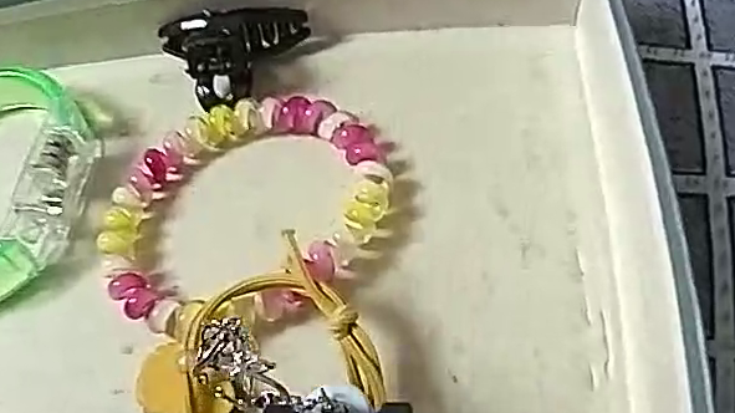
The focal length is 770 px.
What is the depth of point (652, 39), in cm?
19.7
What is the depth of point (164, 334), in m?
0.173
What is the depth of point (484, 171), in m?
0.184
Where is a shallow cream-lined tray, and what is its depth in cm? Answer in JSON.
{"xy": [526, 301], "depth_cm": 16.5}
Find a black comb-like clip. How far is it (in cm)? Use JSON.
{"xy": [223, 42], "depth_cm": 20.3}
